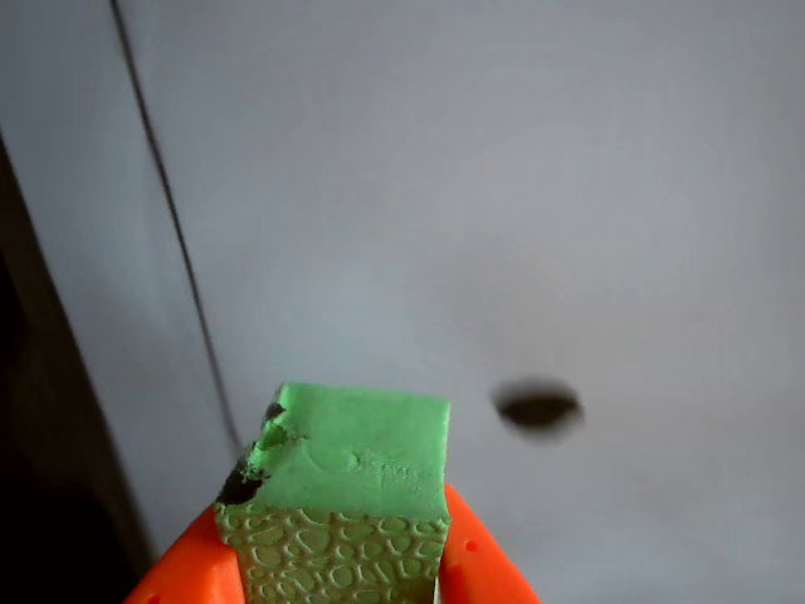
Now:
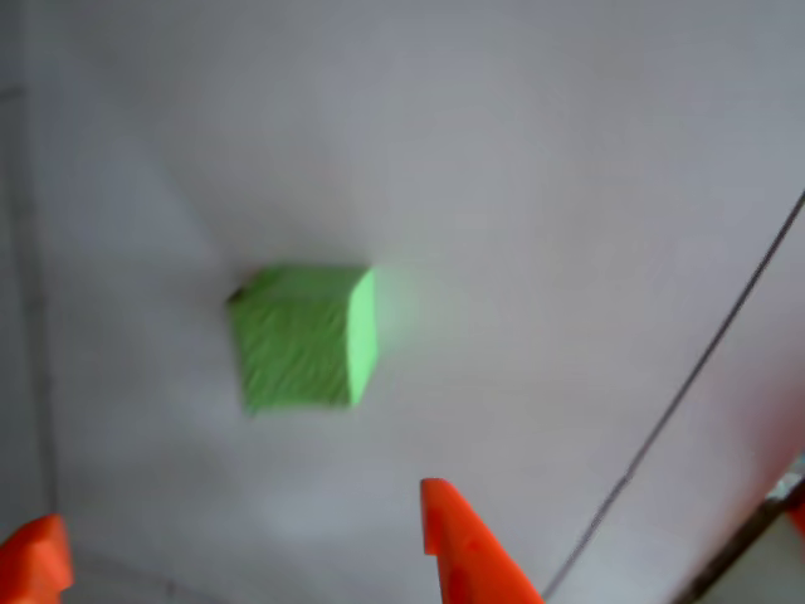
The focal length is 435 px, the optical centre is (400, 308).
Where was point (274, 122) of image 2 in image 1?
[429, 196]
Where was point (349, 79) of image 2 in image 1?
[503, 125]
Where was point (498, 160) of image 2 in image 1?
[699, 156]
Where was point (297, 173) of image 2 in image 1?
[463, 240]
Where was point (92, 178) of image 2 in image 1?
[254, 305]
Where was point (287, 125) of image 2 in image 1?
[443, 194]
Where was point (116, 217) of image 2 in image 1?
[285, 336]
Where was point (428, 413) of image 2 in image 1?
[661, 455]
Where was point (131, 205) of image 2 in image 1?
[298, 321]
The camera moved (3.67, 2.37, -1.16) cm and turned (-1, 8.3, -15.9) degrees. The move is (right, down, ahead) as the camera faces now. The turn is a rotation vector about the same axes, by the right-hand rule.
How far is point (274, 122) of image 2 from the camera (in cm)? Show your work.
Same point in image 1: (429, 196)
Lens distortion: small
Without the rotation = (429, 196) rotated by (1, -8.3, 15.9) degrees = (397, 192)
Shift in x = 397 - 274 = 123 px
Pixels from centre = 397 - 400 = -3 px
Depth = (focal length * move right - pixels from centre * move ahead) / shift = (435 * 3.67 - (-3) * (-1.16)) / 123 = (1596.45 - 3.48) / 123 = 1592.97 / 123 = 13.0 cm
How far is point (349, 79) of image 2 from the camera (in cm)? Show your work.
Same point in image 1: (503, 125)
Lens distortion: small
Without the rotation = (503, 125) rotated by (1, -8.3, 15.9) degrees = (485, 148)
Shift in x = 485 - 349 = 136 px
Pixels from centre = 485 - 400 = 85 px
Depth = (focal length * move right - pixels from centre * move ahead) / shift = (435 * 3.67 - 85 * (-1.16)) / 136 = (1596.45 - (-98.6)) / 136 = 1695.05 / 136 = 12.5 cm
